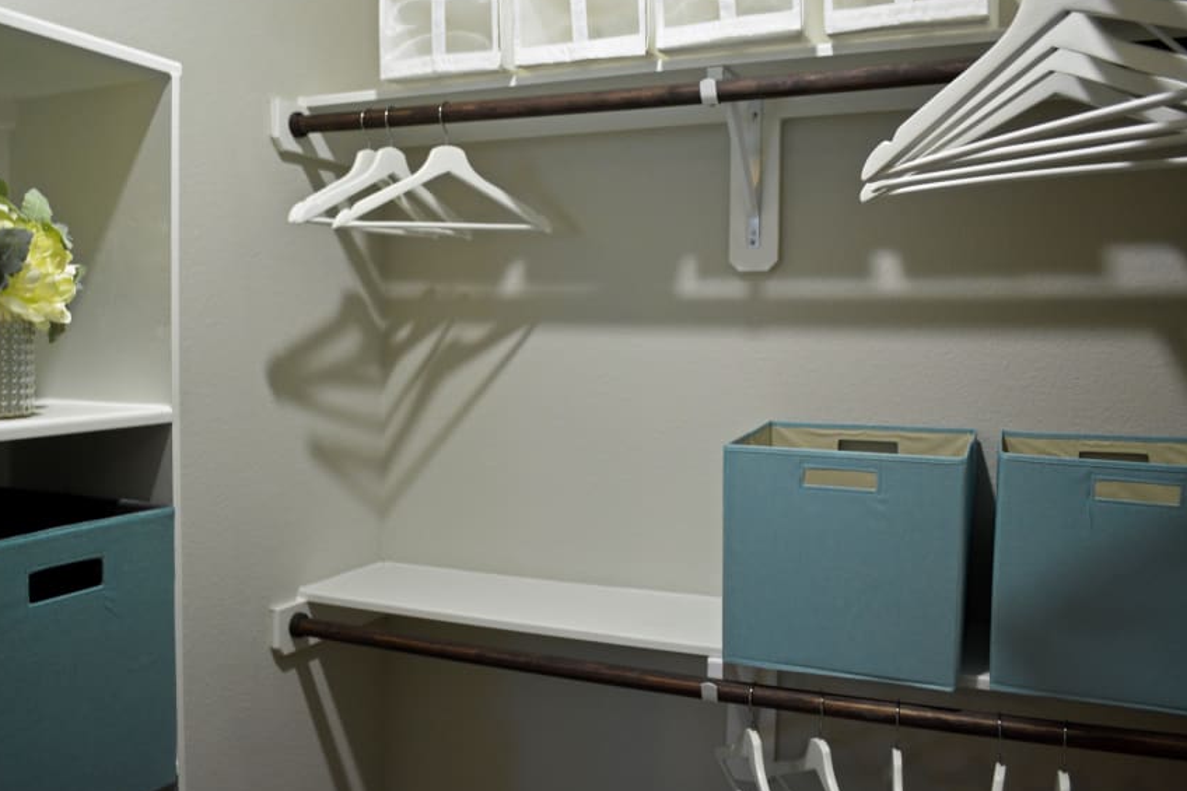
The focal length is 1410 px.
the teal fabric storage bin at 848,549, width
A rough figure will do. About 0.3 meters.
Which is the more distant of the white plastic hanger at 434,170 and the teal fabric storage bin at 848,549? The white plastic hanger.
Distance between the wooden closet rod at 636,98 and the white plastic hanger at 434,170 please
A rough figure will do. About 0.3 meters.
